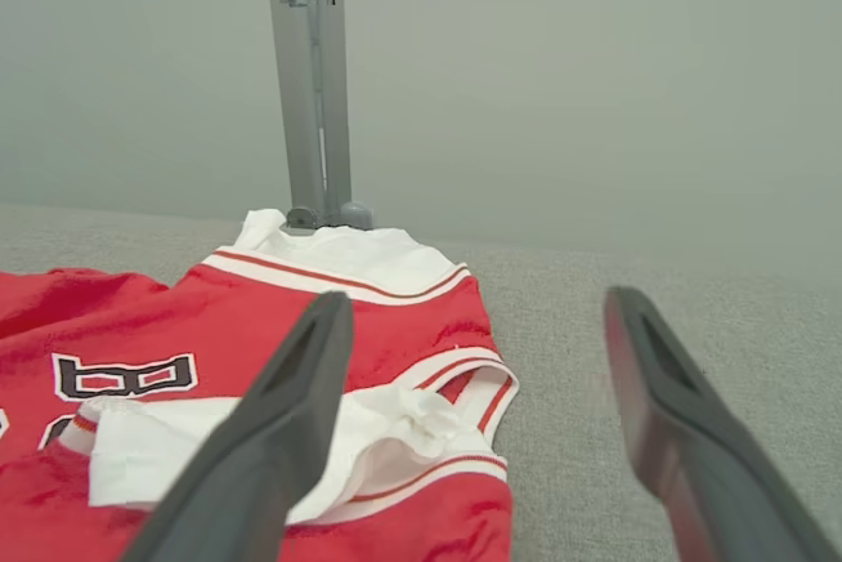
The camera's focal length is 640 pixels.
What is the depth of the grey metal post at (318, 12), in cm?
67.6
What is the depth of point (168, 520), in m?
0.066
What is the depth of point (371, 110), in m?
0.720
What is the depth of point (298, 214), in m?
0.779
